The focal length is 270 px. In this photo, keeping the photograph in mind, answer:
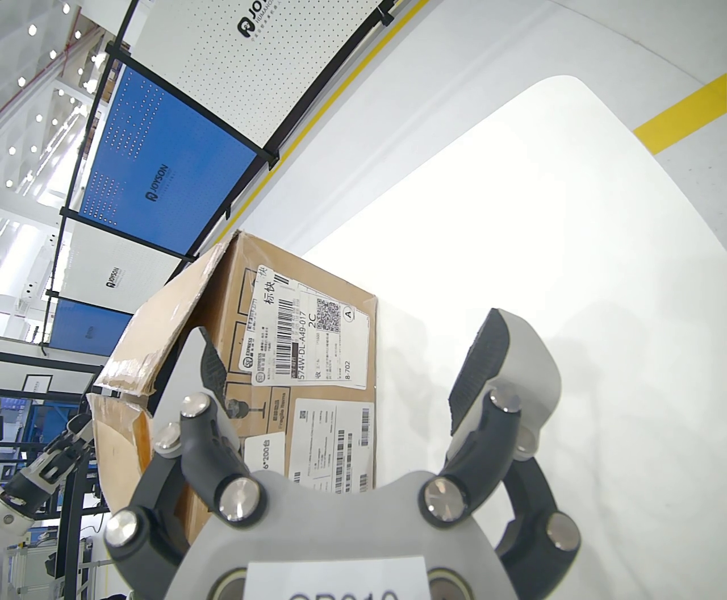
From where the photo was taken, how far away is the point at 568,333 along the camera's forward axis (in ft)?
0.61

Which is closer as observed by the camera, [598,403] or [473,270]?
[598,403]

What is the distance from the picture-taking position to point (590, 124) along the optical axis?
213 mm

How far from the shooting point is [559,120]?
232mm

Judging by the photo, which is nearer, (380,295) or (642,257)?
(642,257)

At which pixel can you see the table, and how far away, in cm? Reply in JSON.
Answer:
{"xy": [512, 226], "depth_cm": 23.3}

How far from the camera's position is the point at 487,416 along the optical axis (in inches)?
2.81

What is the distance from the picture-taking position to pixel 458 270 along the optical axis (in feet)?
0.84

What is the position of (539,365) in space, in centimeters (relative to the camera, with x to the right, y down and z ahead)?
(5.4, 1.9, 7.9)

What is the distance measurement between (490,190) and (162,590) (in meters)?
0.32

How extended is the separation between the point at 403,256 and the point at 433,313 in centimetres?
7.8

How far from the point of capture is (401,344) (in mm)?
269

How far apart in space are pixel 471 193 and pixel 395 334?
0.17m

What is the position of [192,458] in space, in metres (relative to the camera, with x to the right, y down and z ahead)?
(-0.041, 0.039, 0.067)

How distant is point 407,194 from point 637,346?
0.851 ft

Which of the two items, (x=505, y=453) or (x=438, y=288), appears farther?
(x=438, y=288)

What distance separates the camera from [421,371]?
250 millimetres

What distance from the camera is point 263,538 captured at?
53mm

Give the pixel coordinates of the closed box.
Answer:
(245, 319)
